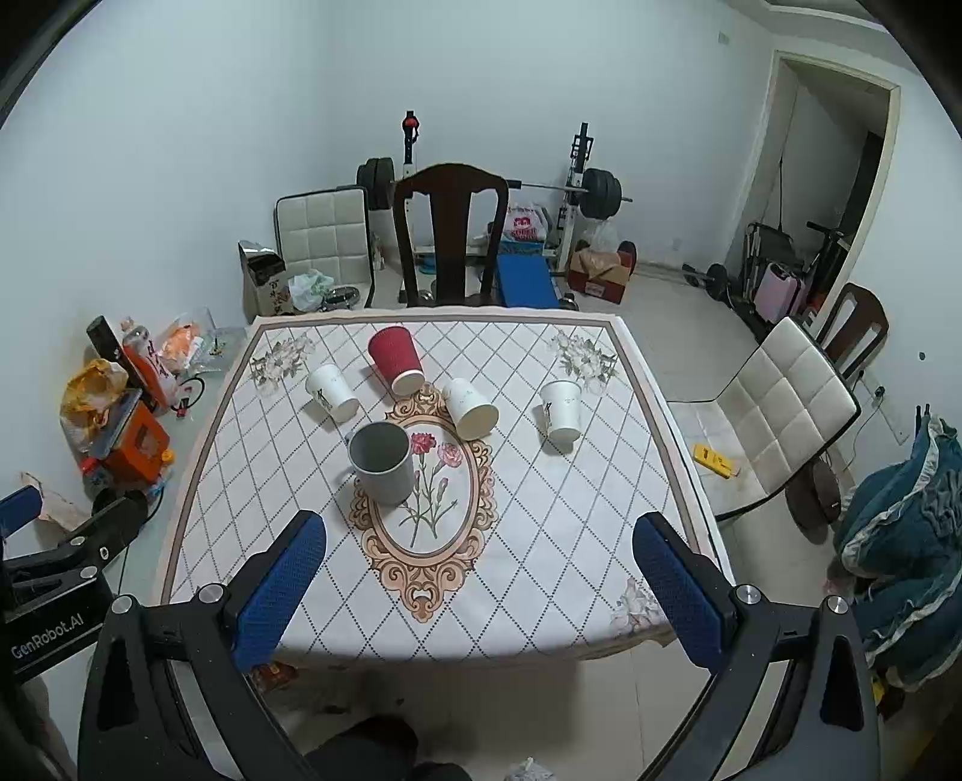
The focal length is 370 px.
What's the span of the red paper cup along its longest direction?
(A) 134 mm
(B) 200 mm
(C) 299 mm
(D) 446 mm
A
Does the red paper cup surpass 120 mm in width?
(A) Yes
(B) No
B
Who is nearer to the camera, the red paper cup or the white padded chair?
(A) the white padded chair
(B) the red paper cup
B
